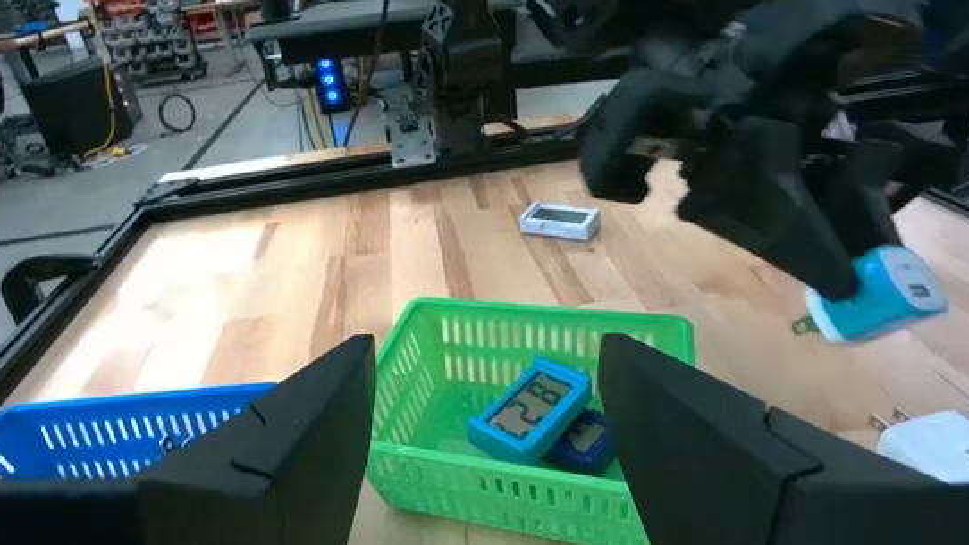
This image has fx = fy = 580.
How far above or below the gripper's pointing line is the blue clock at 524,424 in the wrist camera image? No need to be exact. down by 116 millimetres
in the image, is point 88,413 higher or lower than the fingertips lower
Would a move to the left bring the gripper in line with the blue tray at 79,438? yep
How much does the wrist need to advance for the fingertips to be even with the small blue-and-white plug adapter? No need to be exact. roughly 97 millimetres
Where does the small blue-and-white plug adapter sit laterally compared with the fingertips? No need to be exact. right by 159 millimetres
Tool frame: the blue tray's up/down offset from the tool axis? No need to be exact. down by 134 millimetres
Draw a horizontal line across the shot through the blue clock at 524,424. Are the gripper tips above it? yep
